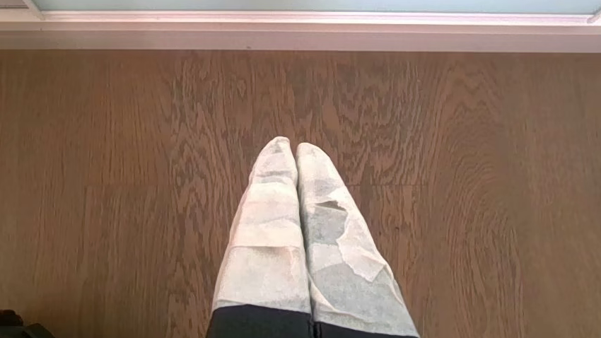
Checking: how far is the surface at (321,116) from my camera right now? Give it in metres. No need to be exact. 0.73
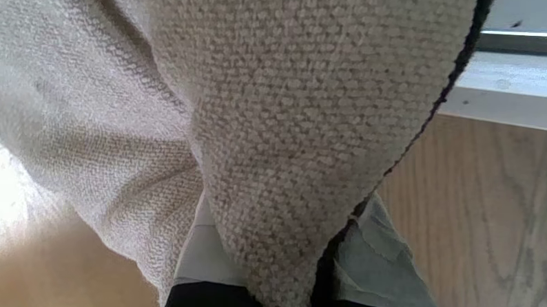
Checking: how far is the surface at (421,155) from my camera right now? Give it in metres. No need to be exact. 0.30
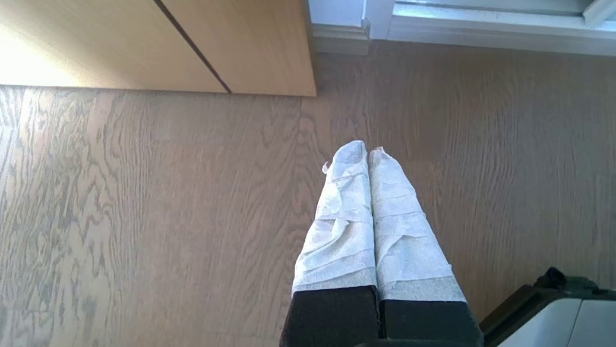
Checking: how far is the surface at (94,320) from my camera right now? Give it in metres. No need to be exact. 0.69
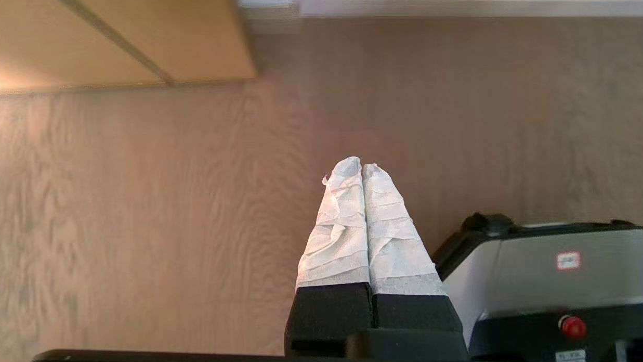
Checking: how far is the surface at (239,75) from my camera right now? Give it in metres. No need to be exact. 0.63
